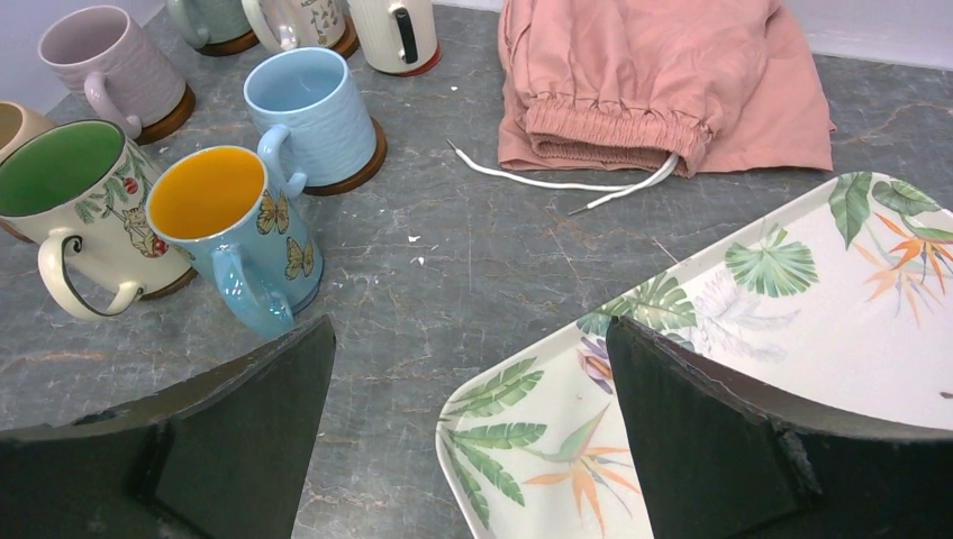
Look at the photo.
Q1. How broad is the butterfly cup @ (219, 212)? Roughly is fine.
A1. 8 cm.

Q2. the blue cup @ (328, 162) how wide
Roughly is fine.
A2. 9 cm.

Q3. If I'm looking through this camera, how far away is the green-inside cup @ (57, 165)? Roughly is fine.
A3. 39 cm.

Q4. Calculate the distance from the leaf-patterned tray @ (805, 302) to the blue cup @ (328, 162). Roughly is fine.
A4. 41 cm.

